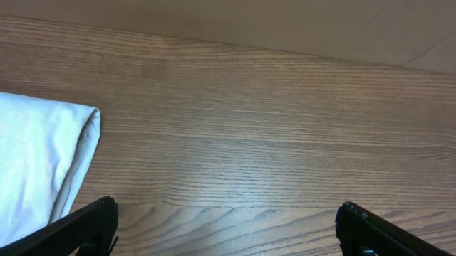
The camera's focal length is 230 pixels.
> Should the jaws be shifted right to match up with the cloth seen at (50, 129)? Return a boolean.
false
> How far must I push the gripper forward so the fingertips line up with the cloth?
0.14 metres
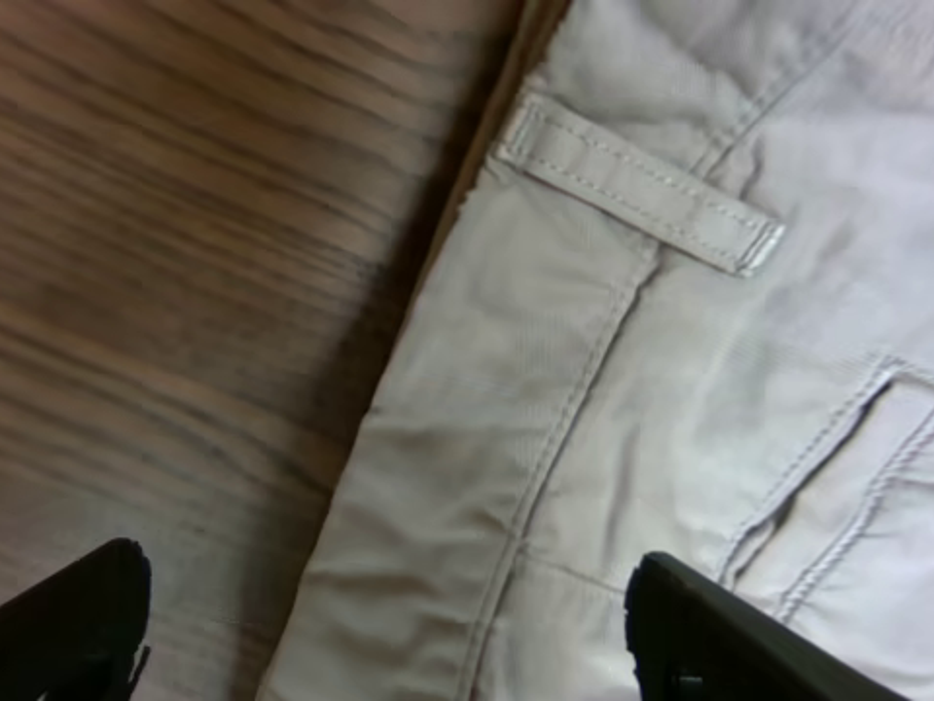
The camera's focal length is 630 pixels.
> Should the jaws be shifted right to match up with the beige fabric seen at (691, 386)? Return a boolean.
true
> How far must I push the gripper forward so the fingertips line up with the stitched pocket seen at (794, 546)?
0.04 metres
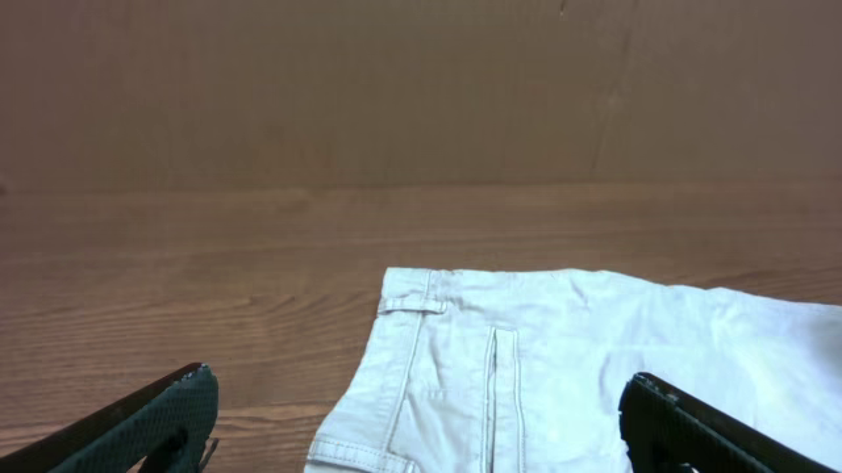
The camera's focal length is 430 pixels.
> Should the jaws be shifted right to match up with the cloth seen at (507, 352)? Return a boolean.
true
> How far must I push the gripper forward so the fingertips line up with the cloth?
0.19 metres
